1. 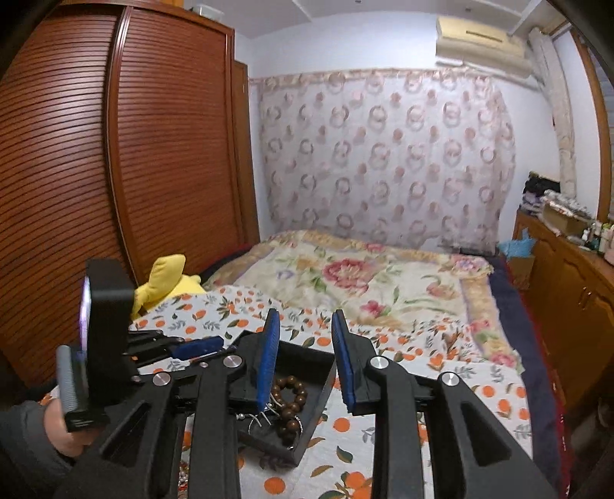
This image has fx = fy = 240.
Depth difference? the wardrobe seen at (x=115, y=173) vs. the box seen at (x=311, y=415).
~40.9 cm.

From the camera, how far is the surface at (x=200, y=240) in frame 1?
~108.4 cm.

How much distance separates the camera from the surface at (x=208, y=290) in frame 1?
~92.3 cm.

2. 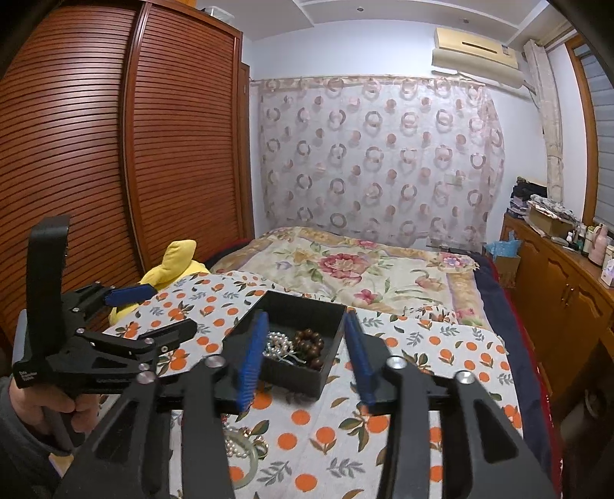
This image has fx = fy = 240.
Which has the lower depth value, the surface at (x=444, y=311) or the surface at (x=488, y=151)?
The surface at (x=444, y=311).

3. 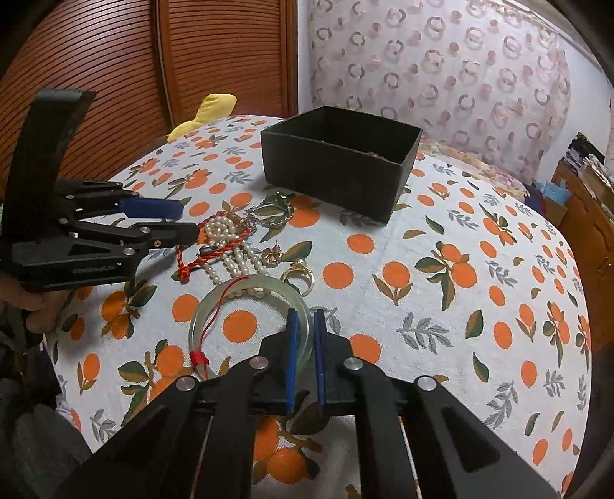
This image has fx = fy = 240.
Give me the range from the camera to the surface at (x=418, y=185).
~23.6 cm.

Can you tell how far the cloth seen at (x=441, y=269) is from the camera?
~15.9 cm.

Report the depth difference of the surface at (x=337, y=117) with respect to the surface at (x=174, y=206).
~7.2 cm.

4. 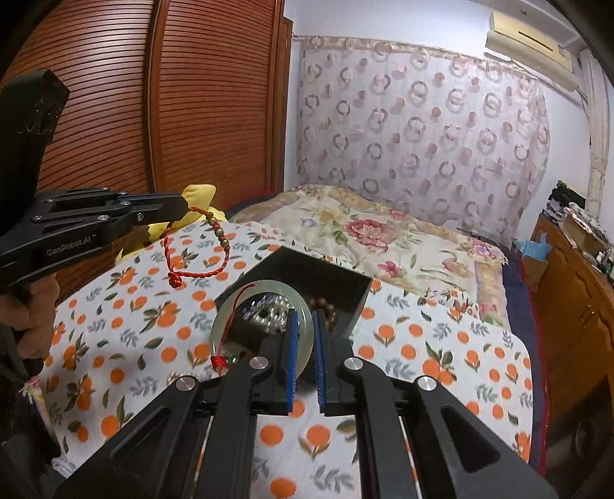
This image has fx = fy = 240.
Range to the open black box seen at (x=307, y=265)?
~30.5 cm.

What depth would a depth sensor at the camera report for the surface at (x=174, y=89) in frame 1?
~71.9 cm.

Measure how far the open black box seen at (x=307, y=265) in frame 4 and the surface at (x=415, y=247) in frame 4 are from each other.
~88.1 cm.

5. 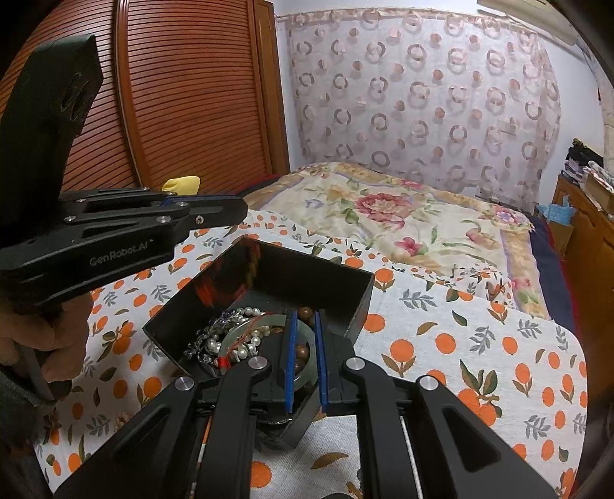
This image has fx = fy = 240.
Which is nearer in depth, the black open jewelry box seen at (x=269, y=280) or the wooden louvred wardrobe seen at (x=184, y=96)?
The black open jewelry box.

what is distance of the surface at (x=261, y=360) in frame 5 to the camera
~8.0 cm.

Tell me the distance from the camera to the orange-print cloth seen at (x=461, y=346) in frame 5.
~16.6 cm.

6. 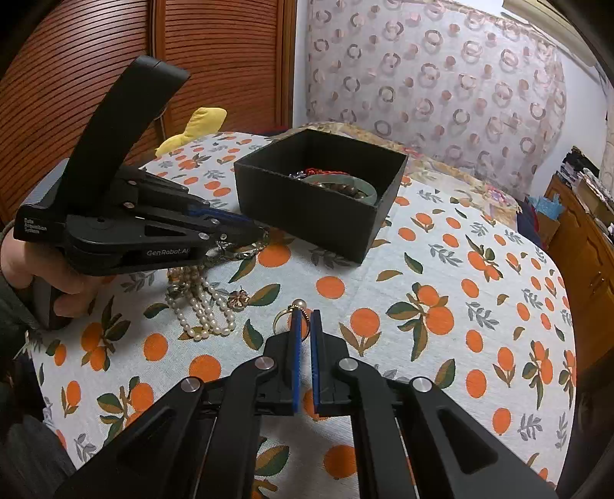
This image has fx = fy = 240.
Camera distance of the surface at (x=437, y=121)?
~146.3 cm.

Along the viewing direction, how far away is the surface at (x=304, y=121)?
~209.5 cm.

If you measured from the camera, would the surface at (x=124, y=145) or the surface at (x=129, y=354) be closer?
The surface at (x=124, y=145).

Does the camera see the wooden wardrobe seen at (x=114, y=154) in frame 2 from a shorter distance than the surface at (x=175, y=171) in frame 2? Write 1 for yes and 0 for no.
1

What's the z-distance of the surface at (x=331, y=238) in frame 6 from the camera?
~18.6 cm.

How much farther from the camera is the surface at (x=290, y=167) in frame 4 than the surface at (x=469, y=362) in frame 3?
218.4 cm.

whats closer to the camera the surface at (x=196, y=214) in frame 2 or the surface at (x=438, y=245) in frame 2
The surface at (x=196, y=214) in frame 2.

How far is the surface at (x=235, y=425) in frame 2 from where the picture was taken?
~21.2 cm.

